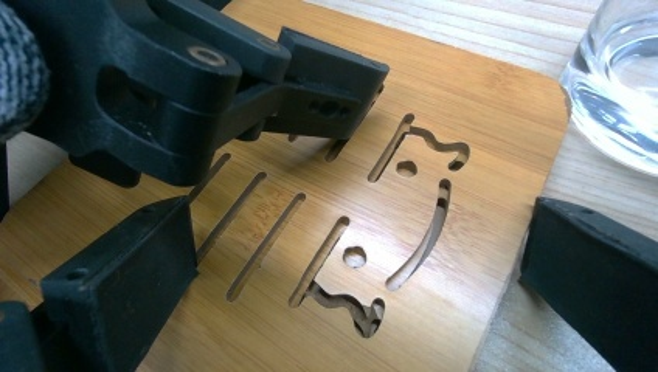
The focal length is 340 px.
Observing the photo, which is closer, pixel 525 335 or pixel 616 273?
pixel 616 273

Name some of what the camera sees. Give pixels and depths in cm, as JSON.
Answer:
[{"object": "board", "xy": [467, 140], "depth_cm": 9.3}]

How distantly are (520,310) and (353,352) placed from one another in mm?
51

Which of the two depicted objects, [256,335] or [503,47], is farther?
[503,47]

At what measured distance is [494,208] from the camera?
0.276 ft

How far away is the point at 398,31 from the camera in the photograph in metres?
0.124

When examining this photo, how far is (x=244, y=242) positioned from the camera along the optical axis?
90 mm

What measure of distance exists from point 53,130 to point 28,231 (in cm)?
7.0

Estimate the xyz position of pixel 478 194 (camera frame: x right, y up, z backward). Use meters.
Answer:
(0.039, -0.002, -0.086)

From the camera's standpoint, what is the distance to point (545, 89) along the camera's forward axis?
9.7 centimetres

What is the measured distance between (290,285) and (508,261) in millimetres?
52

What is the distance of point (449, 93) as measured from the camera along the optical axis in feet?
0.328

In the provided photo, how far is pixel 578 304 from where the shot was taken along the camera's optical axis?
0.227ft

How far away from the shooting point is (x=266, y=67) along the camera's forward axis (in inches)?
2.52

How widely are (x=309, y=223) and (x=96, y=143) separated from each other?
52mm

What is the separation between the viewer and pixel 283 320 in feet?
0.264

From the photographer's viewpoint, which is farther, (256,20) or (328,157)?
(256,20)

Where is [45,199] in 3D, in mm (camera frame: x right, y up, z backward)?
(-88, -4, -104)
